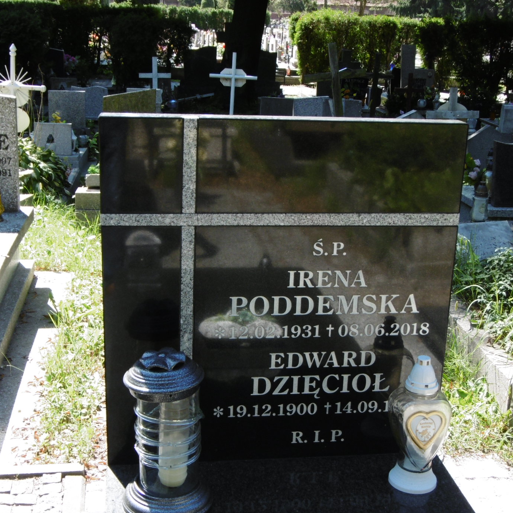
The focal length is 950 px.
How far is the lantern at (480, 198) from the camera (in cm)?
511.4
